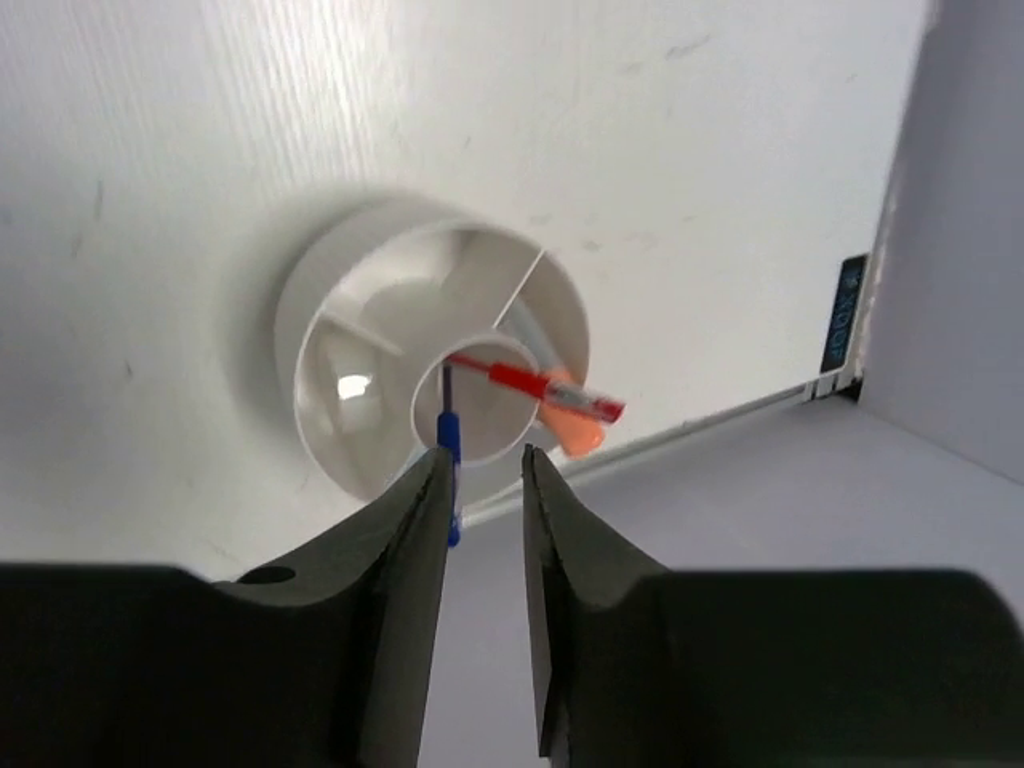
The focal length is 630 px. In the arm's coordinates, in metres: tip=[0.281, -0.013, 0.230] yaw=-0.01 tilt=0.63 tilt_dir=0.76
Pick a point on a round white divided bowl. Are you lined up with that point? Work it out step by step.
Round white divided bowl: pixel (410, 284)
Where the gripper would land if lowered vertically: (304, 251)
Error right in the picture ≈ 0.047 m
Error up in the picture ≈ -0.016 m
Picture right, in the arm's axes = (cos(yaw), sin(yaw)) = (cos(-0.01), sin(-0.01)) = (1.000, -0.010)
Picture up, in the arm's axes = (-sin(yaw), cos(yaw)) = (0.010, 1.000)
Move = error right × picture right + error up × picture up = 0.047 × (1.000, -0.010) + (-0.016) × (0.010, 1.000) = (0.047, -0.016) m
New position = tip + move = (0.281, -0.013) + (0.047, -0.016) = (0.328, -0.029) m
Distance to move = √(0.047² + (-0.016)²) = 0.050 m
Lined up (within 0.02 m)? 0.050 ≥ 0.02, so no
